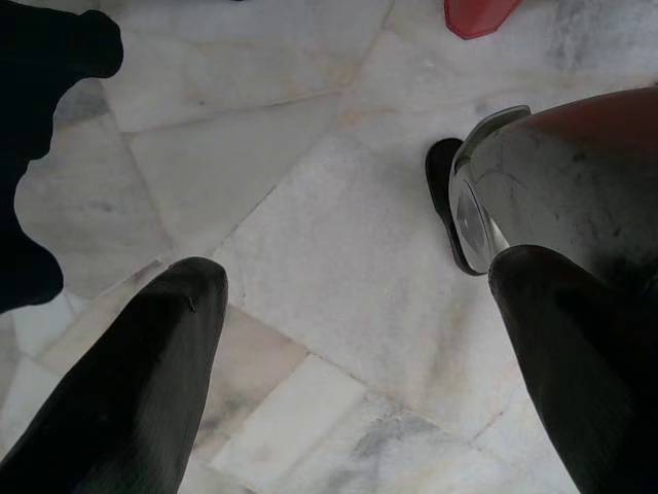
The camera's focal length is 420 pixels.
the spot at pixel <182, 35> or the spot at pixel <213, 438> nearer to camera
the spot at pixel <182, 35>
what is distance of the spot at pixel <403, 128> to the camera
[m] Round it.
0.58 m
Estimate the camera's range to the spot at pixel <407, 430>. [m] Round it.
0.67 m
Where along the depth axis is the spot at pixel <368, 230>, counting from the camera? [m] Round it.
0.61 m
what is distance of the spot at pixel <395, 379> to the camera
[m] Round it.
0.65 m
